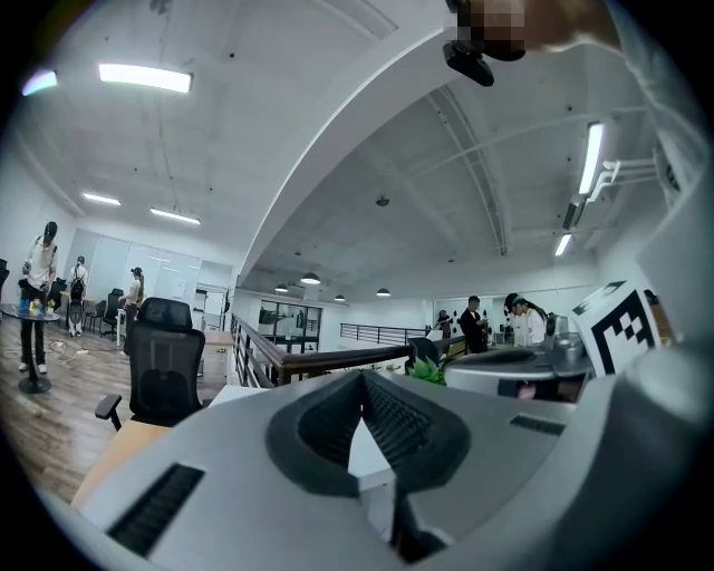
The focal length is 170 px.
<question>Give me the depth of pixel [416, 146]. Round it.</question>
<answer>6 feet</answer>
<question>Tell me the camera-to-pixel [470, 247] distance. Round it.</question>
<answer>14 feet</answer>
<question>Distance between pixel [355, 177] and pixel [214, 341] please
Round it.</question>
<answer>10 feet</answer>
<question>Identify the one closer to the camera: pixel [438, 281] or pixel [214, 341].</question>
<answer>pixel [214, 341]</answer>
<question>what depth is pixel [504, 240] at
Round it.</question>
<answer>11 feet</answer>
